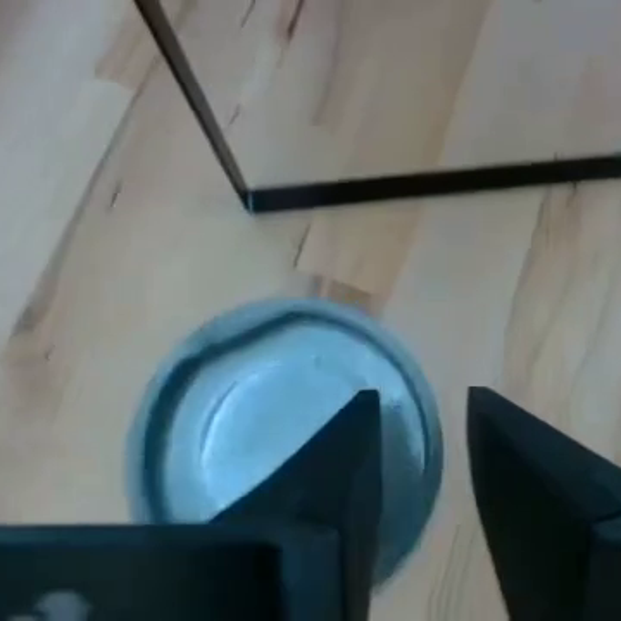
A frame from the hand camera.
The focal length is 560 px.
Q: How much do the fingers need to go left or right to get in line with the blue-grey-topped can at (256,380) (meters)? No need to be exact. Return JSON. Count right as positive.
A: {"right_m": -0.04}
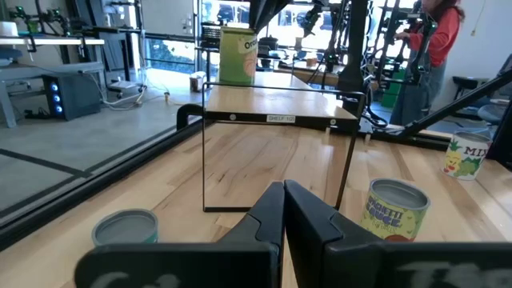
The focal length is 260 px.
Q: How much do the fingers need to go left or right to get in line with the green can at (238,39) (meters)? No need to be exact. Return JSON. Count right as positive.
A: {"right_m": -0.04}
